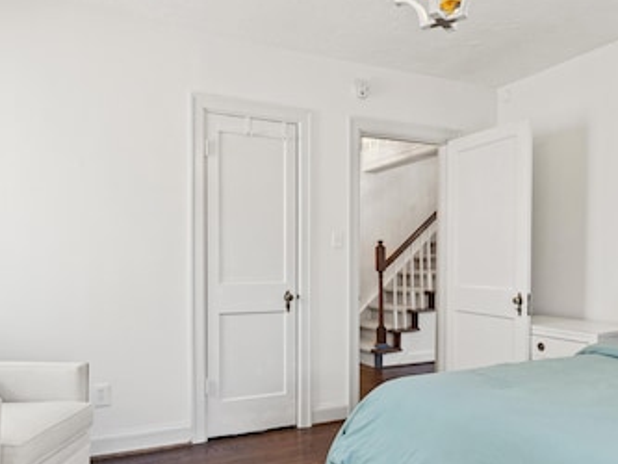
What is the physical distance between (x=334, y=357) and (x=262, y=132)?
5.22 feet

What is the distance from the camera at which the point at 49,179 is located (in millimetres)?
2971

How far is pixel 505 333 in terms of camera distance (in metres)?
3.41

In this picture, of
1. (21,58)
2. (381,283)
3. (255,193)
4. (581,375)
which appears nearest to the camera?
(581,375)

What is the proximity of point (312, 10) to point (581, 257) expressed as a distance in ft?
7.77

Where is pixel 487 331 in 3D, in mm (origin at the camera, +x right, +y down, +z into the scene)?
(1210, 676, 3570)

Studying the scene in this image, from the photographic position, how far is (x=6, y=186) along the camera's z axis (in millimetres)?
2886

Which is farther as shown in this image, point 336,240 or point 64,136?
point 336,240

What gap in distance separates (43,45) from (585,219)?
11.4ft

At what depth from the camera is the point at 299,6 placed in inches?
118

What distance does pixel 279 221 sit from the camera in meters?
3.54

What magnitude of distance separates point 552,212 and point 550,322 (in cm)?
89

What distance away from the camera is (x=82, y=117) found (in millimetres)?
3053

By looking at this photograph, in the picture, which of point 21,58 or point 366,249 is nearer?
point 21,58

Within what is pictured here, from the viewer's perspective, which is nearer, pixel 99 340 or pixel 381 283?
pixel 99 340

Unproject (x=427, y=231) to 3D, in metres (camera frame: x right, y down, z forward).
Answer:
(1.35, 0.00, 6.02)

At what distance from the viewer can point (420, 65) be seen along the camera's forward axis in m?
3.85

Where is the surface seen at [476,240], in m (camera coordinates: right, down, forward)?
(1.17, 0.06, 3.72)

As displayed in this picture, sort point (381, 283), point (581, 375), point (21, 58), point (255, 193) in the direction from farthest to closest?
point (381, 283), point (255, 193), point (21, 58), point (581, 375)

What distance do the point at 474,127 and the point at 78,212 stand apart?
9.56 ft

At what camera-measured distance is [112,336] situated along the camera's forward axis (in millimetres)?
3078

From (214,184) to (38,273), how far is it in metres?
1.10

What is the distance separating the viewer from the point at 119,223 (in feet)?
10.2
